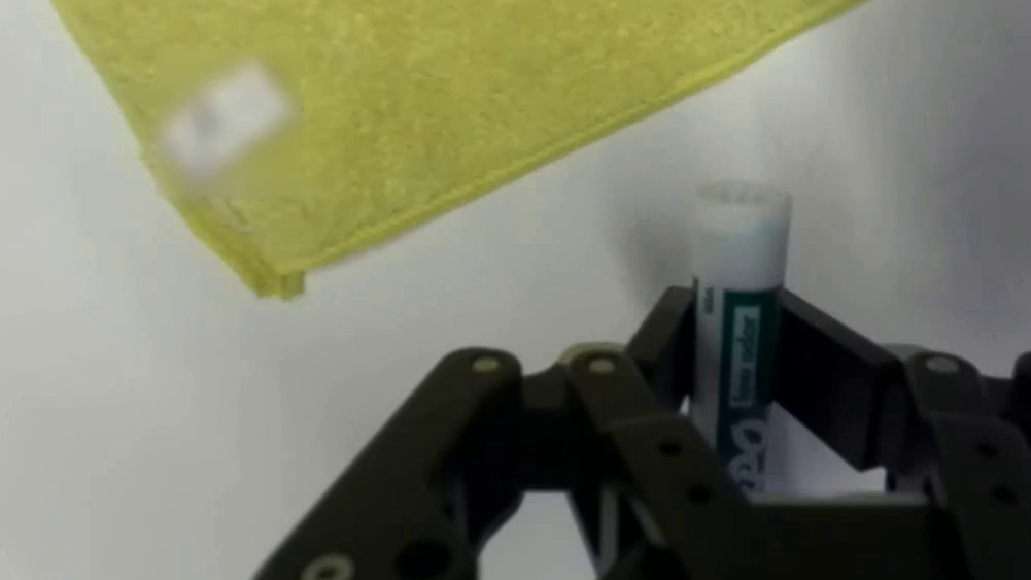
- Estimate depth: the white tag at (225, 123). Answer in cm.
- 19.9 cm
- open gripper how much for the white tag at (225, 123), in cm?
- 2.2 cm
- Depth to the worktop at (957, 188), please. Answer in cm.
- 21.4 cm
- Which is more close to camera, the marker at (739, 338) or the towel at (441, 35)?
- the marker
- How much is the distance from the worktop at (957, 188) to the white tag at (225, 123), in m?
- 0.201 m
